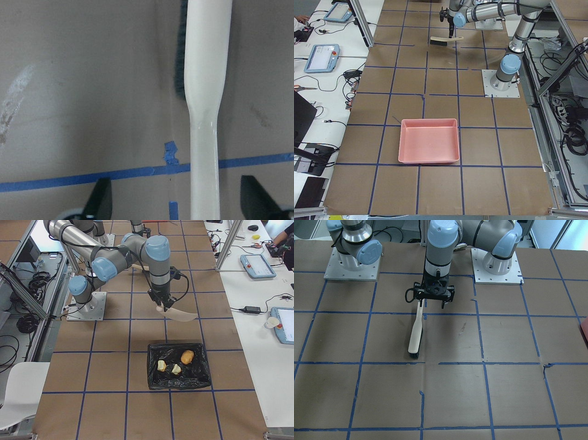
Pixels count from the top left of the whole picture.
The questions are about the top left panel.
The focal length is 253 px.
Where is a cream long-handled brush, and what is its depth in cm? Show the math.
Position in the image: (208, 73)
Edge pixels: (185, 93), (222, 95)
Size in the image = sqrt((222 - 185)**2 + (95 - 93)**2) = 37 px
Actual size ~ 3.2 cm
Depth = focal length * actual size / size in the image = 253 * 3.2 / 37 = 21.9 cm
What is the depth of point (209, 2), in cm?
20.8
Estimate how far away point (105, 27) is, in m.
0.261
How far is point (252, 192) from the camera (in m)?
0.130
